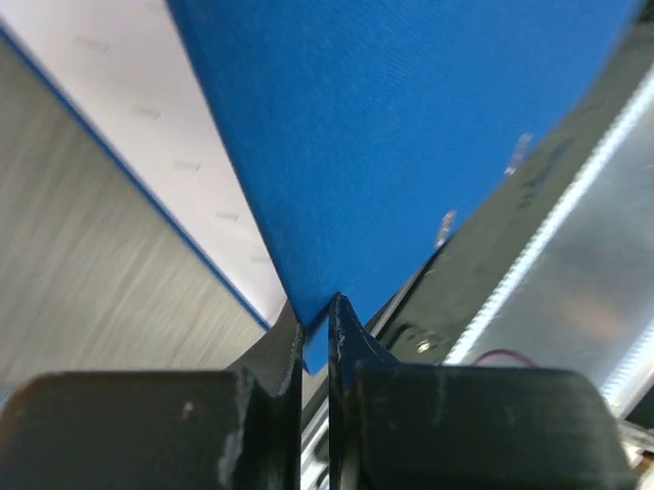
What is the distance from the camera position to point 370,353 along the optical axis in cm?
8.9

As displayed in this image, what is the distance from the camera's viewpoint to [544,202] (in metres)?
0.457

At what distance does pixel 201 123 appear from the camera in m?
0.304

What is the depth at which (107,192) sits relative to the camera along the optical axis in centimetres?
29.9

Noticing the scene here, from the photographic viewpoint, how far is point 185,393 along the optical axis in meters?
0.033

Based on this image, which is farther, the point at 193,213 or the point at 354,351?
the point at 193,213

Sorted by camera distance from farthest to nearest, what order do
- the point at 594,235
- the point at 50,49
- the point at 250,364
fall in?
the point at 594,235 > the point at 50,49 > the point at 250,364

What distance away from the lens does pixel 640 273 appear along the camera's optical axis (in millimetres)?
578

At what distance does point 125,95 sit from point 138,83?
0.042 feet

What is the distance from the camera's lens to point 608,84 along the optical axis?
427 millimetres

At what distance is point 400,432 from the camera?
0.033 meters

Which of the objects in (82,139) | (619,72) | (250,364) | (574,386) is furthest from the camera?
(619,72)

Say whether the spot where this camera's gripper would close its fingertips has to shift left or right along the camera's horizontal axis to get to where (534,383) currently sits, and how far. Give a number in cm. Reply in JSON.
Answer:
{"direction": "right", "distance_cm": 2.1}

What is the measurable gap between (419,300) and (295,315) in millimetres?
355

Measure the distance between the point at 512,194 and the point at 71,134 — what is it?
0.414 metres

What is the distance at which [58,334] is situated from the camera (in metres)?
0.324

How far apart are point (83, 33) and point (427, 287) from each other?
0.378m

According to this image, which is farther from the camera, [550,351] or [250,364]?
[550,351]

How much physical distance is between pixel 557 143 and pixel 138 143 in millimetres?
415

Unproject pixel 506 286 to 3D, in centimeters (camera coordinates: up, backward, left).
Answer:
(-4.8, -48.8, -21.8)

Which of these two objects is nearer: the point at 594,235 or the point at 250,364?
the point at 250,364

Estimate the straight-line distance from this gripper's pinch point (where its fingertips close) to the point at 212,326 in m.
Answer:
0.250

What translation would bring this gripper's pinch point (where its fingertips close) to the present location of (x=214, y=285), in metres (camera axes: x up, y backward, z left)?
(-0.016, -0.207, 0.098)

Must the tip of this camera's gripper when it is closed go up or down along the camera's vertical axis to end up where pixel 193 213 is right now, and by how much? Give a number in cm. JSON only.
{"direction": "up", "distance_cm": 4.6}

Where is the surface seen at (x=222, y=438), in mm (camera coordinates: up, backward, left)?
(-15, -31, 8)

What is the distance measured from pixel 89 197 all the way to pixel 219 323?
0.500ft

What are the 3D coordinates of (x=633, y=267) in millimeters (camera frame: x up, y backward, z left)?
(-30, -567, -436)
